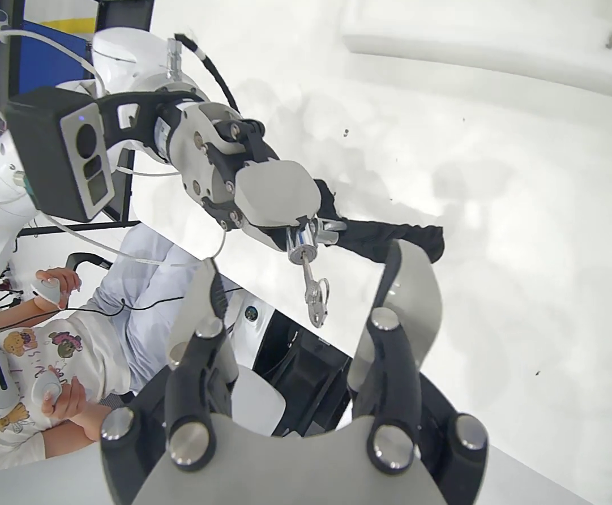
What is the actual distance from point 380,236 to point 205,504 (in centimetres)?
31.3

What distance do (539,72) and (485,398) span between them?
14.19 inches

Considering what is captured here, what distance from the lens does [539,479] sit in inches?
32.01

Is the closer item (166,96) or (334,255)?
(166,96)

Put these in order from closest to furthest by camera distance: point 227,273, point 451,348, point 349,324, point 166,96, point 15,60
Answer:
point 166,96 → point 451,348 → point 349,324 → point 227,273 → point 15,60

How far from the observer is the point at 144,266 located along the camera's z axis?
780 millimetres

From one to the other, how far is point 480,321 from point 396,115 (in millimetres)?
266

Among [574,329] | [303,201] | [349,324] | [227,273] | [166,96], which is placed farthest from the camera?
[227,273]

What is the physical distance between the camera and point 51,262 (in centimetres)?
252.2

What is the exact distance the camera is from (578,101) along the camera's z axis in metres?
0.241

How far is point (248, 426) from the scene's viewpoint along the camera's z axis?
1.361 ft

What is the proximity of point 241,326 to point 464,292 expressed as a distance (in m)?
0.688

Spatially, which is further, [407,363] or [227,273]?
[227,273]

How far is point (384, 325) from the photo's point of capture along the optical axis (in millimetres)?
86

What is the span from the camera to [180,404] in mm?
63

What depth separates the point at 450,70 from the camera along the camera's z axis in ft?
0.953

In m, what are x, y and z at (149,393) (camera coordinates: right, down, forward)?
(-0.045, 0.041, 0.074)

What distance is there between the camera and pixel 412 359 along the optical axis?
77 mm

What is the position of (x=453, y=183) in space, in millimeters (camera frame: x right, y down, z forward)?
(167, -79, 307)

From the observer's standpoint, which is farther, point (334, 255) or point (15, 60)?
point (15, 60)

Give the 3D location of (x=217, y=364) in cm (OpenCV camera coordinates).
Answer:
(-2.7, 3.4, 8.0)

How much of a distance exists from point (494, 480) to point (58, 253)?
3.468 metres

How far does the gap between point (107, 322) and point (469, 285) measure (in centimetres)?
93.3
